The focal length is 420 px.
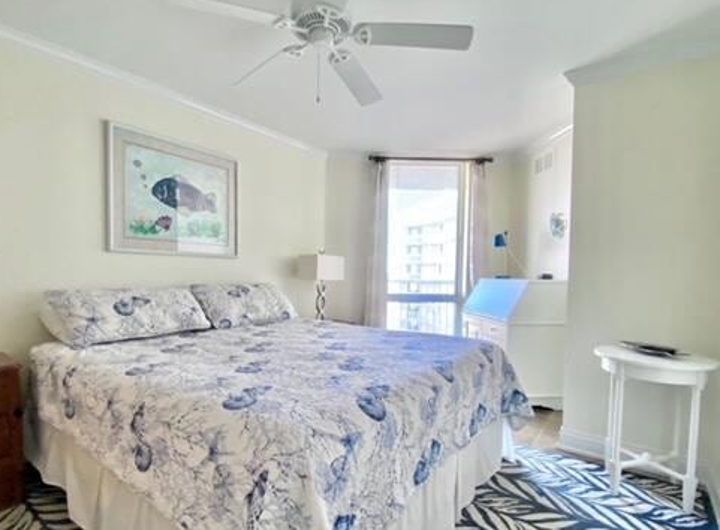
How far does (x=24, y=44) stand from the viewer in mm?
2366

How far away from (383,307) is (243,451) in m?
3.67

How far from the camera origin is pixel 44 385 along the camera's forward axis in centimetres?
199

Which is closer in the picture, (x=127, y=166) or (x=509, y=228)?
(x=127, y=166)

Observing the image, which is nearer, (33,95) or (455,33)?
(455,33)

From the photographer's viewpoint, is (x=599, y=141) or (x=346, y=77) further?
(x=599, y=141)

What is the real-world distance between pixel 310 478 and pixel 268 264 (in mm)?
3084

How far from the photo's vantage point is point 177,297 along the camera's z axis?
277 cm

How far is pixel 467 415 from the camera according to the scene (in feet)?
6.57

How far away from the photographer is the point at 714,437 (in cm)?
234

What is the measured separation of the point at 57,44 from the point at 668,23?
333 centimetres

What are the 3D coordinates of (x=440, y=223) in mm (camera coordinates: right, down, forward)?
(897, -443, 4894)

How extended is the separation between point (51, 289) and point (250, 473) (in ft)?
6.88

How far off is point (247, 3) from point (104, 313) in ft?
5.90

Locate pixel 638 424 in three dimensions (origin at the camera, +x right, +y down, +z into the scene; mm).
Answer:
(1694, 985, 2622)

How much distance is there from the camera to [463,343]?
238cm

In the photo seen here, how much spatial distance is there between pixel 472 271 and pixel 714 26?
275 centimetres

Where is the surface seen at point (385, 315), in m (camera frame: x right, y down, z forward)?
(0.27, 0.58, 4.75)

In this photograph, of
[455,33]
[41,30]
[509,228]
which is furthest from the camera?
[509,228]

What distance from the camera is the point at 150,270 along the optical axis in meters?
2.97

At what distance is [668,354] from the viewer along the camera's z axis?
7.55 feet

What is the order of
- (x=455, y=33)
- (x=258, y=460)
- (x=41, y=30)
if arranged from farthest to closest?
(x=41, y=30)
(x=455, y=33)
(x=258, y=460)

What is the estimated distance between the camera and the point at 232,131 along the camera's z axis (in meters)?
3.64
